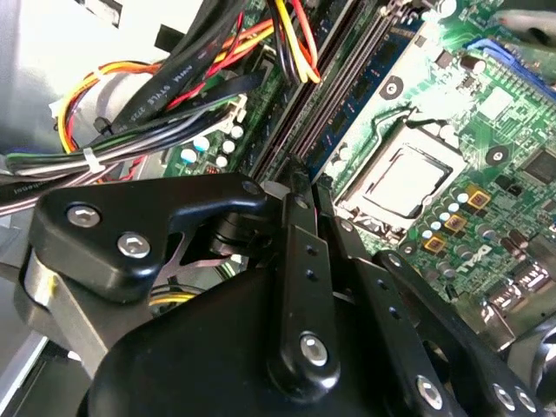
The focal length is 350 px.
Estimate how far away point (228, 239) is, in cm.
10.9
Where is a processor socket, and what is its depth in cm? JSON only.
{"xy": [413, 165], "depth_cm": 18.2}
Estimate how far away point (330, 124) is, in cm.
16.5
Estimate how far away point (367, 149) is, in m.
0.180
